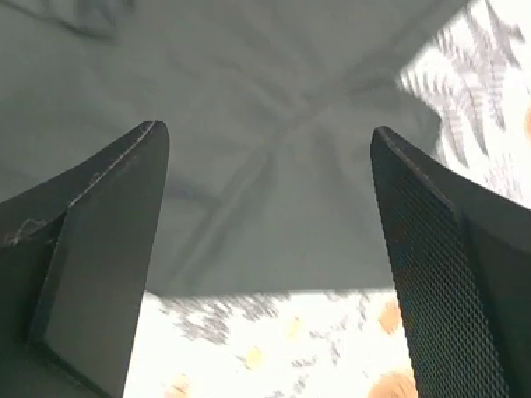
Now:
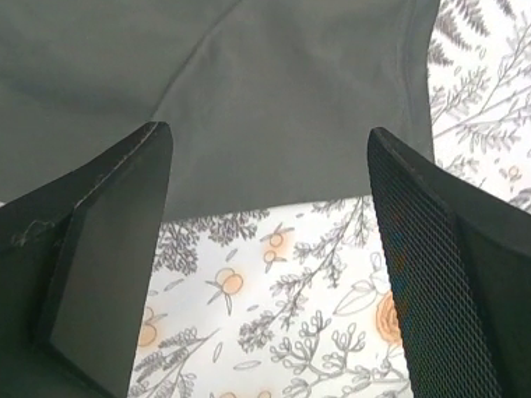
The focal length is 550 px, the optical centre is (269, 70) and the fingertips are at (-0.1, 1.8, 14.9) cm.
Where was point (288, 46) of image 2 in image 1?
[326, 163]
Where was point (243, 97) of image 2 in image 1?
[288, 199]
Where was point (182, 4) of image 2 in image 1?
[253, 122]
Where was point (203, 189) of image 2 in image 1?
[246, 272]
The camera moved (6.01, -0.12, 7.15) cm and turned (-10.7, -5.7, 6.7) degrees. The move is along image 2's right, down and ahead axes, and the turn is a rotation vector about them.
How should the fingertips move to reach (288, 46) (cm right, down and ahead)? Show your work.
Same point in image 1: (326, 163)
Lens distortion: small
Corrected for the turn = (326, 163) rotated by (10.7, 5.7, -6.7) degrees = (386, 50)
Disparity in x = 386 - 288 = 98 px
Pixels from centre = 386 - 269 = 117 px
Depth = (focal length × move right - pixels from centre × move ahead) / disparity = (550 × 6.01 - 117 × 7.15) / 98 = (3305.5 - 836.55) / 98 = 2468.95 / 98 = 25.2 cm
Right of the camera = (x - centre x) × depth / focal length = (288 - 269) × 25.2 / 550 = 0.9 cm
Down from the camera = (y - centre y) × depth / focal length = (46 - 70) × 25.2 / 550 = -1.1 cm
From the fingertips = (right, down, depth) - fingertips = (0.9, -1.1, 25.2) - (-0.1, 1.8, 14.9) = (1.0, -2.9, 10.3) cm
Would the fingertips close on that exact spot? no
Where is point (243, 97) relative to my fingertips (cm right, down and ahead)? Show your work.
Same point in image 1: (288, 199)
Lens distortion: small
Corrected for the turn = (288, 199) rotated by (10.7, 5.7, -6.7) degrees = (351, 89)
Disparity in x = 351 - 243 = 108 px
Pixels from centre = 351 - 269 = 82 px
Depth = (focal length × move right - pixels from centre × move ahead) / disparity = (550 × 6.01 - 82 × 7.15) / 108 = (3305.5 - 586.3) / 108 = 2719.2 / 108 = 25.2 cm
Right of the camera = (x - centre x) × depth / focal length = (243 - 269) × 25.2 / 550 = -1.2 cm
Down from the camera = (y - centre y) × depth / focal length = (97 - 70) × 25.2 / 550 = 1.2 cm
From the fingertips = (right, down, depth) - fingertips = (-1.2, 1.2, 25.2) - (-0.1, 1.8, 14.9) = (-1.1, -0.6, 10.3) cm
Would the fingertips close on that exact spot? no
